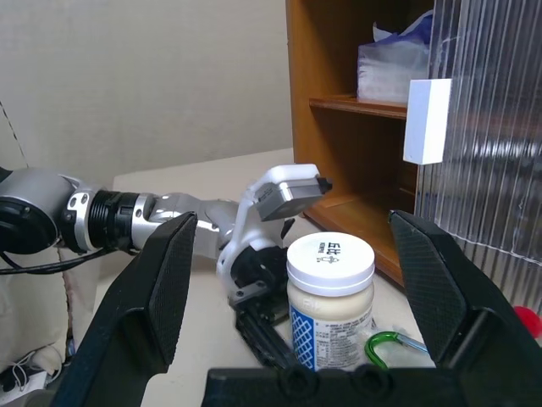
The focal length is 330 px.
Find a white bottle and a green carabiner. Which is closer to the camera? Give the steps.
White bottle: pixel (330, 263), depth ≈ 20.3 cm
Green carabiner: pixel (378, 338), depth ≈ 23.4 cm
Compare the depths: 20.3 < 23.4
Closer: white bottle
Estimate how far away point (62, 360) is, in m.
1.026
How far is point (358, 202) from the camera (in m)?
0.441
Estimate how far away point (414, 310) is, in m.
0.093
